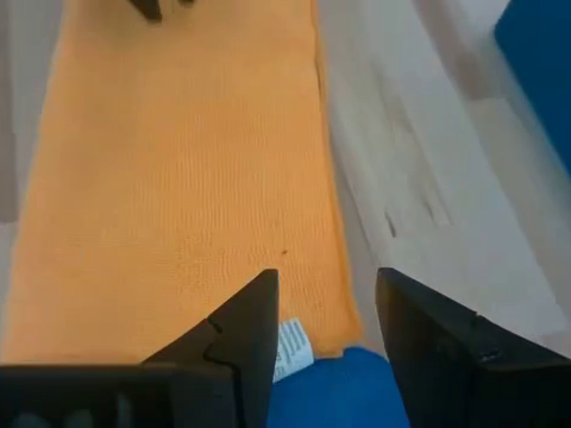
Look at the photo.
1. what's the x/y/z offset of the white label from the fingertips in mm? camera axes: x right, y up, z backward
-7, -39, -53
